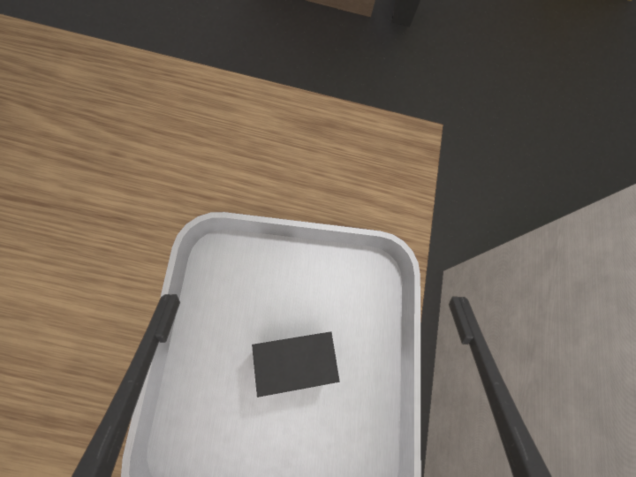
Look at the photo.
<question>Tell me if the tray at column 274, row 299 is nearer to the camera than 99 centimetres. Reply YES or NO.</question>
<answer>YES</answer>
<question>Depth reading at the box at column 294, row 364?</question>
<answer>around 30.6 centimetres</answer>
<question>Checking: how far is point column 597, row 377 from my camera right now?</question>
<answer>around 55.5 centimetres</answer>
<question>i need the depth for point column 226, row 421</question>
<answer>around 36.5 centimetres</answer>
